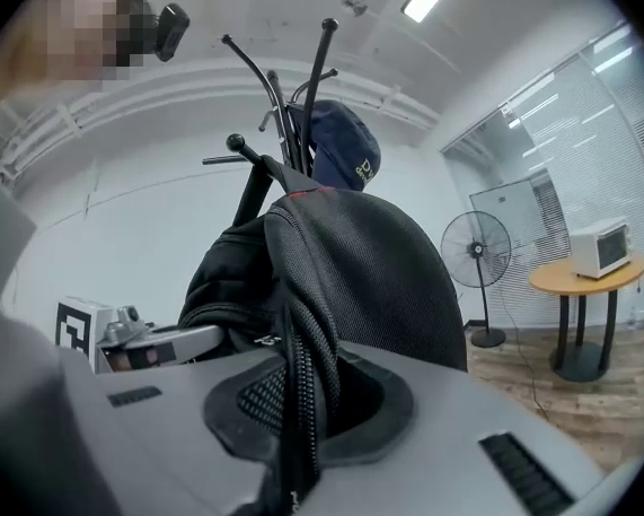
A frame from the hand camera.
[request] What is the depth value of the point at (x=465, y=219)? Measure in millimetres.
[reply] roughly 1640 mm
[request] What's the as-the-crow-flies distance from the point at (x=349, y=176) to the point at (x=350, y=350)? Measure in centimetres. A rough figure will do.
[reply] roughly 25 cm
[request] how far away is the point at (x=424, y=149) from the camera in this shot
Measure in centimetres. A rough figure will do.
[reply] roughly 200 cm
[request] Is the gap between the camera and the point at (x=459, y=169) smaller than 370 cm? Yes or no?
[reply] yes
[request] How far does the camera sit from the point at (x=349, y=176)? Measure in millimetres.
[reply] roughly 253 mm
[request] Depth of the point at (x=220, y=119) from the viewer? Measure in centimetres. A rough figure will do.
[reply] roughly 122 cm
